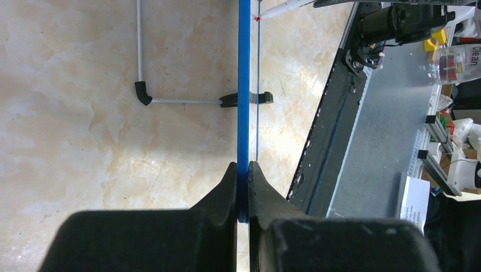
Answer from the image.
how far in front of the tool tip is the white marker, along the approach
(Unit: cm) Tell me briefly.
The approach-axis offset between the TCP and the white marker is 16.9 cm.

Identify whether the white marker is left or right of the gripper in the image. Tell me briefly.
To line up with the white marker, the gripper must shift right.

